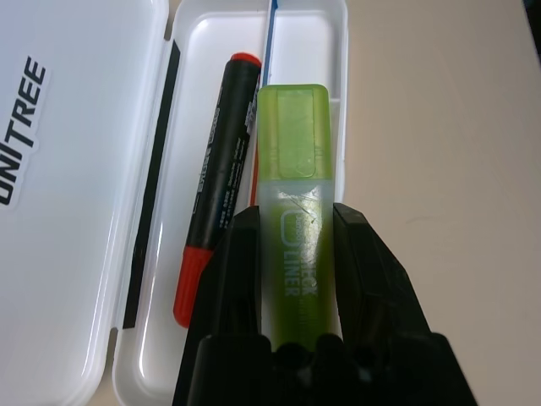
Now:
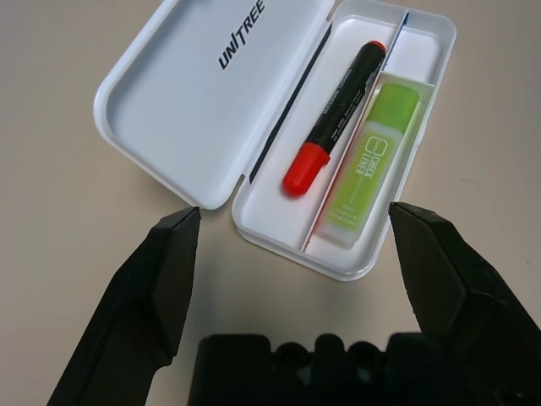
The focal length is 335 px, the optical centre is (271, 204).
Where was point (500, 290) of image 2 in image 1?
on the gripper
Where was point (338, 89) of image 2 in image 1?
[209, 145]
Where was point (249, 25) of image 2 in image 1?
[28, 112]
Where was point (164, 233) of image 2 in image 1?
on the gripper
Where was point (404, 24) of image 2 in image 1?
[275, 7]
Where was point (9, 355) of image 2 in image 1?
out of view
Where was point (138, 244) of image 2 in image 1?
out of view
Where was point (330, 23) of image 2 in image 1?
[171, 41]
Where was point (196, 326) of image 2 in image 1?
out of view
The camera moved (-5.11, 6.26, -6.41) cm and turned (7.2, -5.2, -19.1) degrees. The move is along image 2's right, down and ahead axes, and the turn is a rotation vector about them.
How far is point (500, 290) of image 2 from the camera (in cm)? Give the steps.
Match in image 1: it moves with the camera, so can't triangulate
Depth ≈ 7.4 cm
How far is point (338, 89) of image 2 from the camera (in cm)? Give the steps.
Match in image 1: (209, 145)
Lens distortion: small
Corrected for the turn = (209, 145) rotated by (-7.2, 5.2, 19.1) degrees = (255, 176)
Shift in y = 176 - 89 = 87 px
Pixels from centre = 176 - 204 = -28 px
Depth = (focal length × move down - pixels from centre × move ahead) / shift = (335 × 6.26 - (-28) × (-6.41)) / 87 = (2097.1 - 179.48) / 87 = 1917.62 / 87 = 22.0 cm
